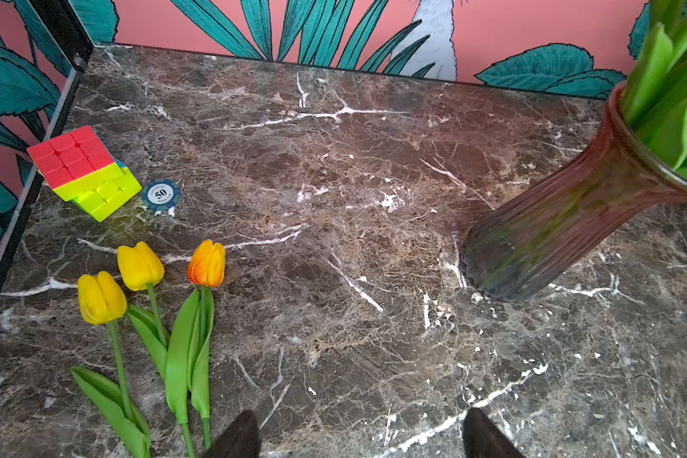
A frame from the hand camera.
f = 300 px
1. Suppose two grippers wait at opposite side edges of the image. Which one, left or right, has the longer reach to the colour cube at pixel column 83, row 173?
right
2. If someone blew on the poker chip at pixel column 162, row 193 from the side facing the middle of the photo, which way would it drift in the image, left or right?
left
3. With pixel x increasing to the right, is the colour cube at pixel column 83, row 173's x-coordinate minus the image centre's x positive or negative?
negative
